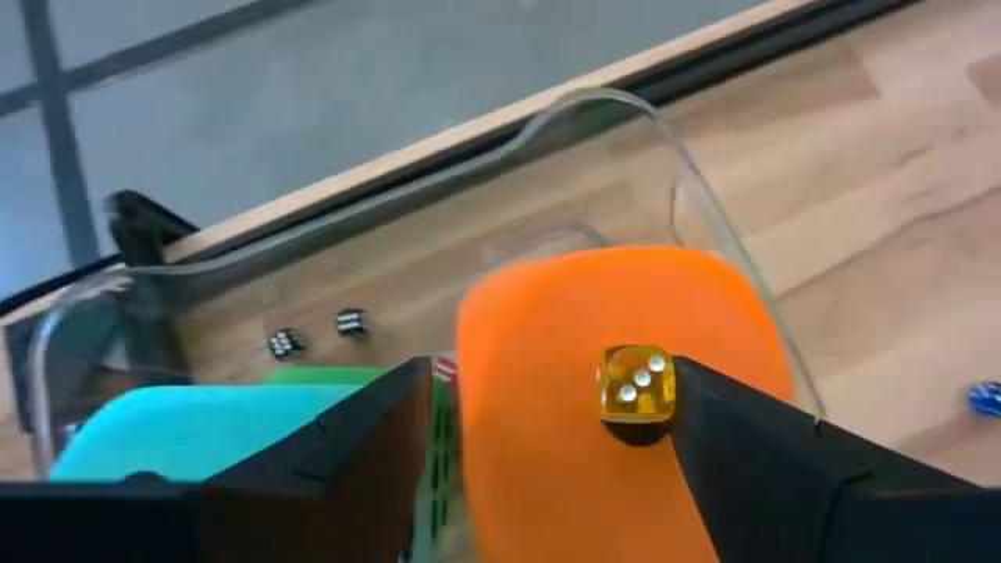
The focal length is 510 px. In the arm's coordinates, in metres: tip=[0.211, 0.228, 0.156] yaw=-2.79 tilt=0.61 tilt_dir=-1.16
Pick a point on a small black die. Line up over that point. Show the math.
Small black die: at (287, 343)
Spot straight below the gripper: (550, 378)
Error right in the image ≈ -0.141 m
Error up in the image ≈ 0.034 m
Image right, in the arm's axes = (cos(yaw), sin(yaw)) = (cos(-2.79), sin(-2.79)) = (-0.939, -0.344)
Image up, in the arm's axes = (-sin(yaw), cos(yaw)) = (0.344, -0.939)
Move = error right × image right + error up × image up = -0.141 × (-0.939, -0.344) + 0.034 × (0.344, -0.939) = (0.144, 0.017) m
New position = tip + move = (0.211, 0.228) + (0.144, 0.017) = (0.355, 0.245) m
Length of the move = √(0.144² + 0.017²) = 0.145 m
Lined up to begin with (within 0.02 m)? 0.145 ≥ 0.02, so no
